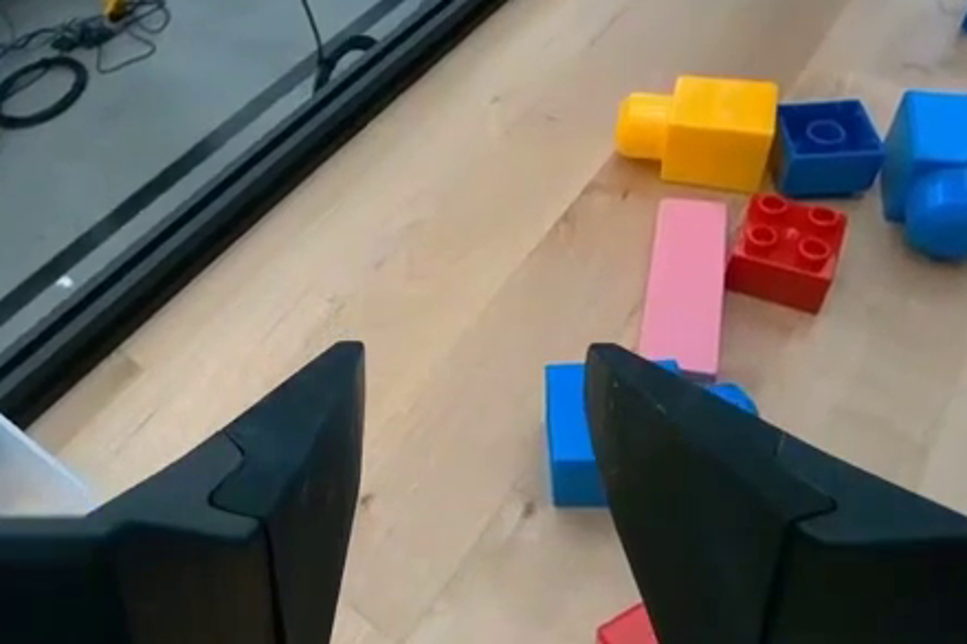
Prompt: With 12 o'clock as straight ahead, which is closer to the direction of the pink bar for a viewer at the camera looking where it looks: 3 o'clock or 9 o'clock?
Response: 3 o'clock

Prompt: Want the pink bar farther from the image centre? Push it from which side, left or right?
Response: left

